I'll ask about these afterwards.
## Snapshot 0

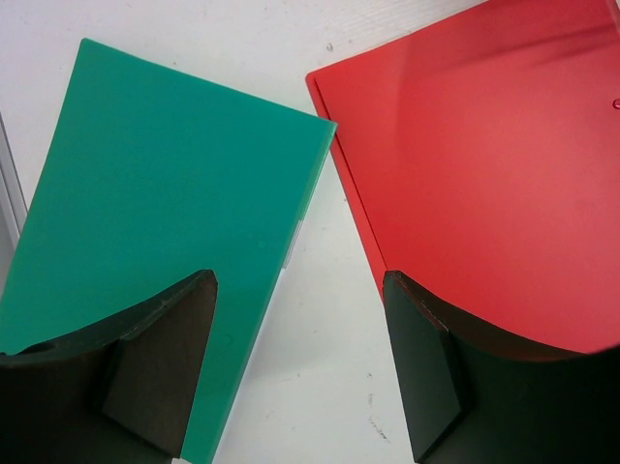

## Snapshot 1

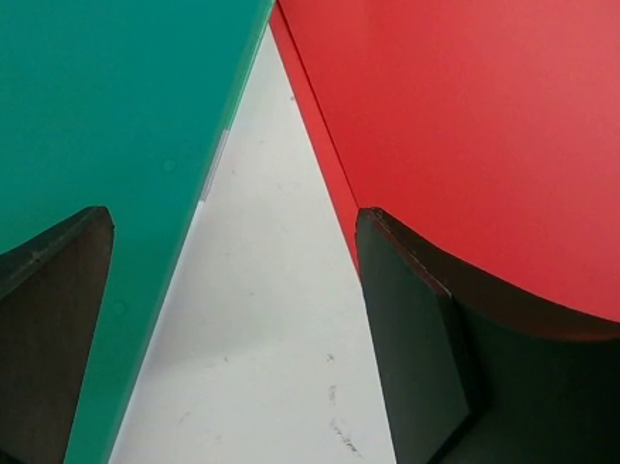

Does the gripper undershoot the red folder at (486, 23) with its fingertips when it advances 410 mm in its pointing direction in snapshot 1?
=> no
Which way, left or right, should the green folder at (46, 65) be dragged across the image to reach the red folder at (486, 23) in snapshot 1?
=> right
